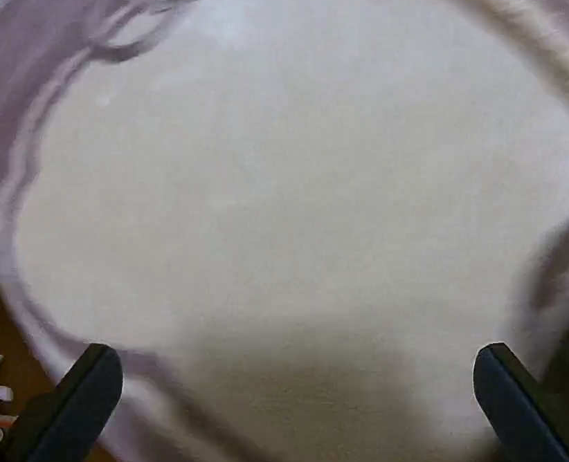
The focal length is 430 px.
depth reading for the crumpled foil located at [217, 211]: Not found
distance the point at [468, 457] to the point at [239, 136]: 22.9 cm
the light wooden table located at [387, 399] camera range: No light wooden table in this image
